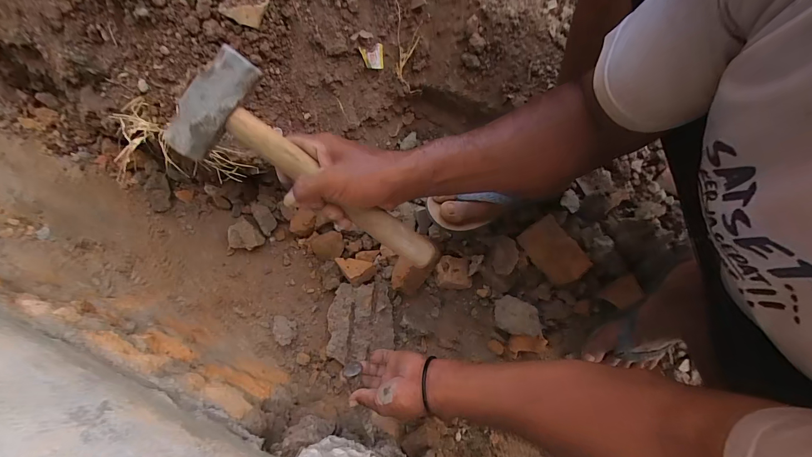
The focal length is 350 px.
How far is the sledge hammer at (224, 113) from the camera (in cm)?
34.4
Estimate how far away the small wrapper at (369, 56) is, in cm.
51.0
